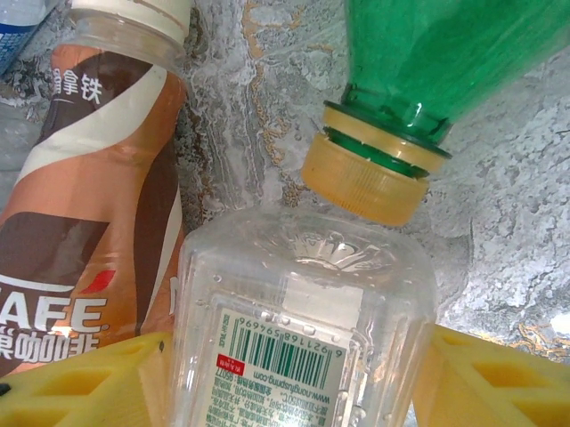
If this image had been mistakenly mirrored left-to-right, on which side of the yellow cap near 370,178 would the brown coffee bottle near 89,196 appear, right or left? Answer: right
In an unmirrored copy of the camera image, which side of the brown coffee bottle near 89,196 would the green bottle near 445,53 appear on: right or left? Answer: right
With y measured downward from the top of the image, whose center has the lower y number, the green bottle near 445,53 or the brown coffee bottle near 89,196? Answer: the green bottle
If you were aiming the camera, would you swing it left or right to put the green bottle near 445,53 dead centre? Answer: right
